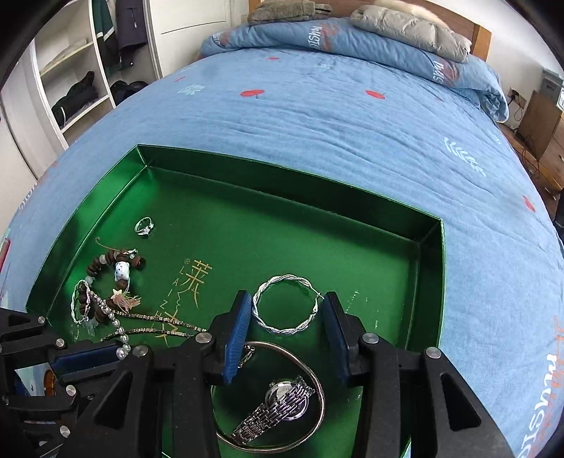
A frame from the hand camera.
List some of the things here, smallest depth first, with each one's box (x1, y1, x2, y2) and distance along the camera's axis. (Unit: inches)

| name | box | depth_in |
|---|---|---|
| silver wristwatch | [231, 377, 315, 445] | 3.5 |
| silver bangle | [252, 274, 324, 335] | 4.7 |
| brown bead bracelet | [78, 249, 146, 324] | 5.3 |
| silver ring | [134, 217, 154, 237] | 6.2 |

